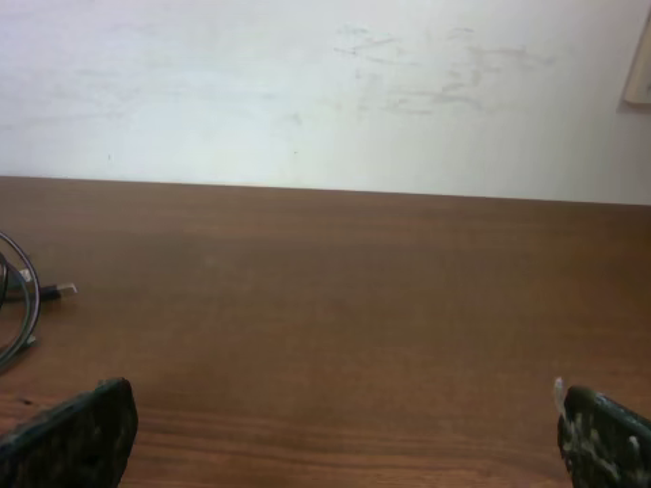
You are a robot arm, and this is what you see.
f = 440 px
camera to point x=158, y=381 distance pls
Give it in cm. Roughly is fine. about 32 centimeters
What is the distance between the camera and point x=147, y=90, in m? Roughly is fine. about 0.58 meters
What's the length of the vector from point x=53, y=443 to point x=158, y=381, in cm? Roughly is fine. about 27 centimeters
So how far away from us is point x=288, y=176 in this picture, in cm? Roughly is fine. about 63 centimeters
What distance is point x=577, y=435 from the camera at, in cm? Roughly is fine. about 8 centimeters
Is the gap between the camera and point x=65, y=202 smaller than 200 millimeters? no
